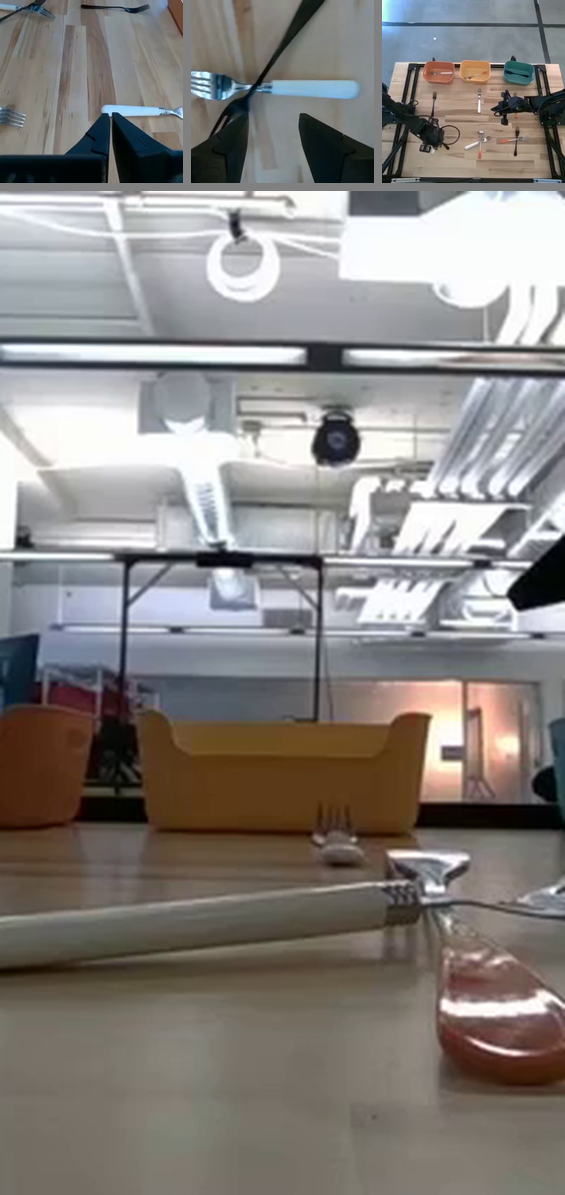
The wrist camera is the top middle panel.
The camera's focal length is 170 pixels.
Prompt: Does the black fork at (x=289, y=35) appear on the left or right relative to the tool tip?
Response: Should be right.

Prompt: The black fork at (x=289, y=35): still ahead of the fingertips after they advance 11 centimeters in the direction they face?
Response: No.

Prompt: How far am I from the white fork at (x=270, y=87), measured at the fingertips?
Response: Approximately 2 inches.

